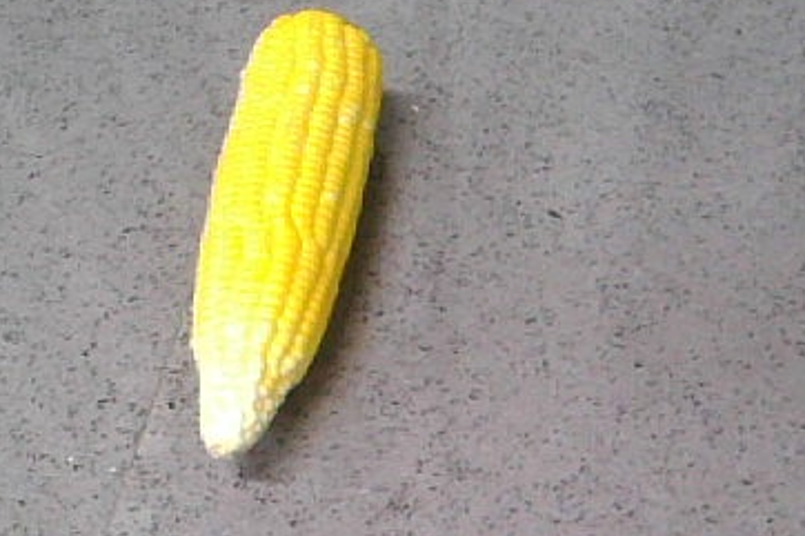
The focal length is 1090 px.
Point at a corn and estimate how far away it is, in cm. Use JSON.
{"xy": [287, 185], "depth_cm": 34.9}
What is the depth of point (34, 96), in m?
0.445
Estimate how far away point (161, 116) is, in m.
0.437
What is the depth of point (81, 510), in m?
0.326
